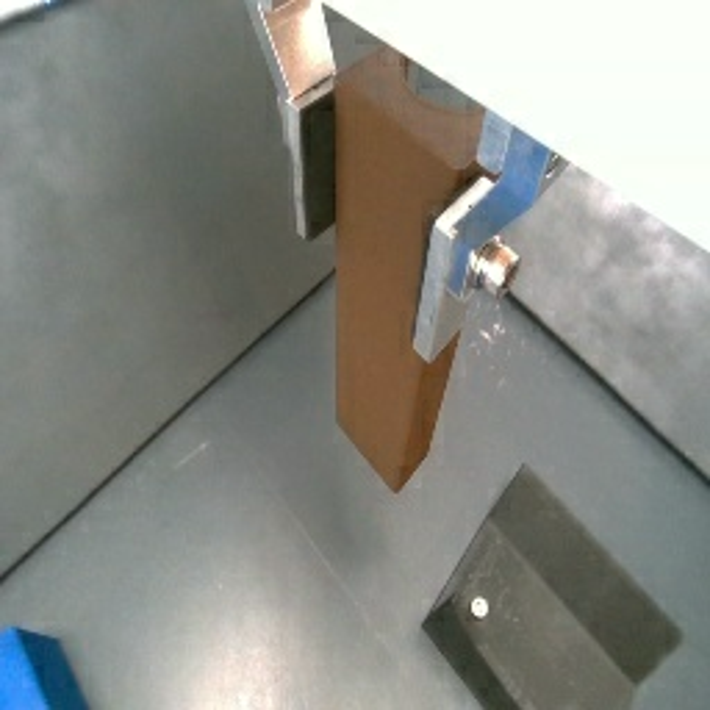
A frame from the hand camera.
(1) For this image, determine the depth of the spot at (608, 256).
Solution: 368 mm.
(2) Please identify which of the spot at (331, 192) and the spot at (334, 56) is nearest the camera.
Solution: The spot at (331, 192).
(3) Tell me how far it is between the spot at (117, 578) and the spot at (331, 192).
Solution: 257 mm.
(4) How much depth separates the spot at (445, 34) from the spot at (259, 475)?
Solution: 248 mm.
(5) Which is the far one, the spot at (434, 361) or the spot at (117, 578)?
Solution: The spot at (117, 578).
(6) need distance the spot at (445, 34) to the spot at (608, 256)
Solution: 353 mm.
